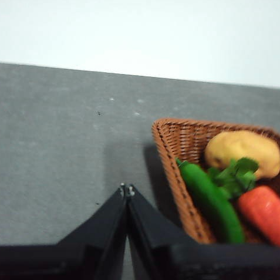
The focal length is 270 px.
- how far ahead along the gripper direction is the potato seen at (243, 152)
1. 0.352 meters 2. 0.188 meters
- 2
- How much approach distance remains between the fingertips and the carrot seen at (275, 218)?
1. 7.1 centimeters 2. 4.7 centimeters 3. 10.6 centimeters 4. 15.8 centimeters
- 3
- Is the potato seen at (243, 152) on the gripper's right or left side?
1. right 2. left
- 1
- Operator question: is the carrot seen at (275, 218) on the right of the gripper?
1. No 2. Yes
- 2
